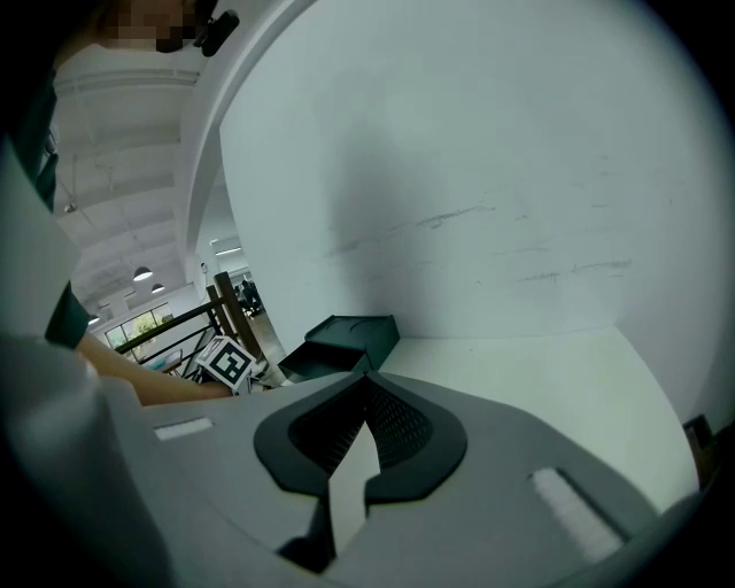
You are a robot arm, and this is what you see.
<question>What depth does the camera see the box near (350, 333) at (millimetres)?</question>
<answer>457 millimetres</answer>
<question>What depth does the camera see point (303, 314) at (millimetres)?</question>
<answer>707 millimetres</answer>
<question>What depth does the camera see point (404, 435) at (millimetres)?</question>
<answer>67 millimetres</answer>
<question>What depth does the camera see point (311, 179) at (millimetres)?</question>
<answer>447 millimetres</answer>
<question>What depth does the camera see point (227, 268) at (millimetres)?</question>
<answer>3996 millimetres</answer>
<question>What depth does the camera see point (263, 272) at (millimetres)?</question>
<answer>784 millimetres</answer>
